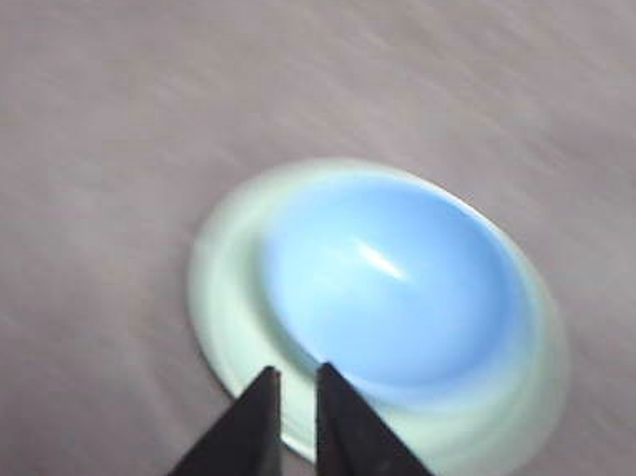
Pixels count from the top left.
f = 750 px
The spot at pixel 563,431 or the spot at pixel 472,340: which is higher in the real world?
The spot at pixel 472,340
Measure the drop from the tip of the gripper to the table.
Around 26.4 centimetres
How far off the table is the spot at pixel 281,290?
Around 1.9 centimetres
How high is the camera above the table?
Around 37.7 centimetres
